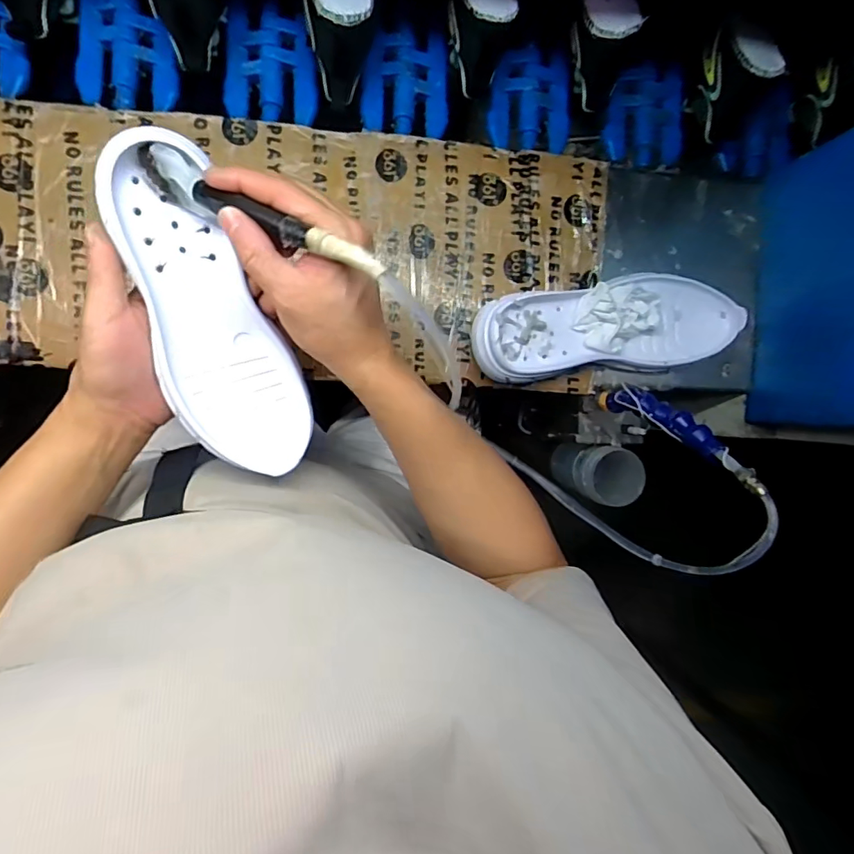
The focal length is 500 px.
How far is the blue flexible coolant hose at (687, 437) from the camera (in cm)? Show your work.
Endpoints: (599, 394), (767, 491)
Real span ≈ 18.2 cm
Apparent span = sqrt((767 - 599)^2 + (491 - 394)^2) = 194 px
Distance = focal length * real span / apparent span = 500 * 18.2 / 194 = 46.9 cm
